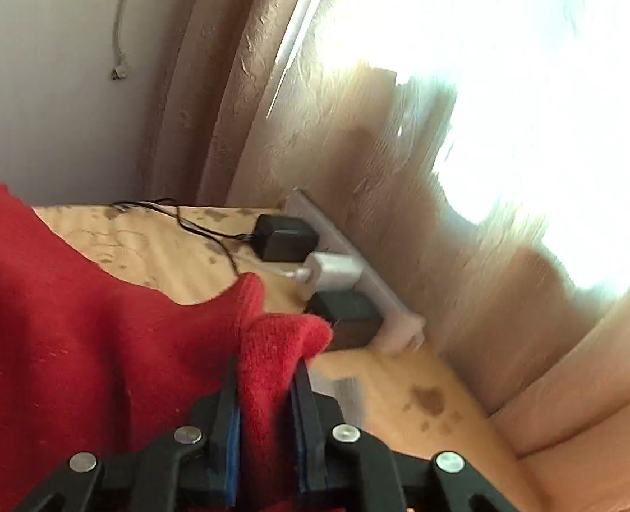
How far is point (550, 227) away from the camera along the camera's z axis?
0.28 metres

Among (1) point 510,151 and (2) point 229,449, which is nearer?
(2) point 229,449

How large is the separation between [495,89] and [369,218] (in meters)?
0.23

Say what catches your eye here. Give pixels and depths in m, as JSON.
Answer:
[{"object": "power strip", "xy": [366, 280], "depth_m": 0.334}]

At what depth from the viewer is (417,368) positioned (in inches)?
12.75

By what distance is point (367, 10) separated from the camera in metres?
0.38

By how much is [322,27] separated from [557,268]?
389 mm

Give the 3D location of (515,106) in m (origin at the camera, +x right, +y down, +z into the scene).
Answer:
(0.185, -0.135, 0.252)

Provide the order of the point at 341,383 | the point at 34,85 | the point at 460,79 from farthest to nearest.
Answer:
1. the point at 34,85
2. the point at 460,79
3. the point at 341,383

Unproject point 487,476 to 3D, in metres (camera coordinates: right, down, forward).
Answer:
(0.163, 0.188, 0.232)

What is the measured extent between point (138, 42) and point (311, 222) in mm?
729

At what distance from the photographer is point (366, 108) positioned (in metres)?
0.46

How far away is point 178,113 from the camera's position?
698 mm

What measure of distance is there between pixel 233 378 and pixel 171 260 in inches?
9.70

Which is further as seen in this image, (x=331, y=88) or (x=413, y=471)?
(x=331, y=88)

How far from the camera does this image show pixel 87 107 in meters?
0.70

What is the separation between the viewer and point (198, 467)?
0.06m

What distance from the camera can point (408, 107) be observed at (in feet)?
1.28
